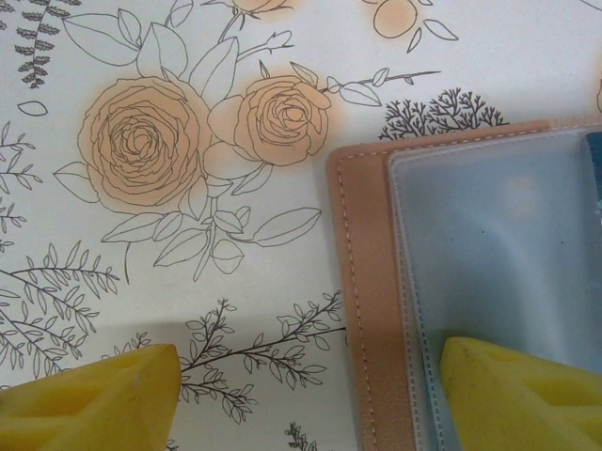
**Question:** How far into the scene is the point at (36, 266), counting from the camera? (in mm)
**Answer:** 108 millimeters

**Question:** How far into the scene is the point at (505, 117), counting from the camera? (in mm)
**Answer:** 101 millimeters

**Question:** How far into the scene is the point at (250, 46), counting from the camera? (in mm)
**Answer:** 105 millimeters

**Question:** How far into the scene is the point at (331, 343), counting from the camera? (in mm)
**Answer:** 103 millimeters

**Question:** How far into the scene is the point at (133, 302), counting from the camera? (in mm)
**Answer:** 107 millimeters

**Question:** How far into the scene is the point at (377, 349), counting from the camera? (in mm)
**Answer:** 96 millimeters

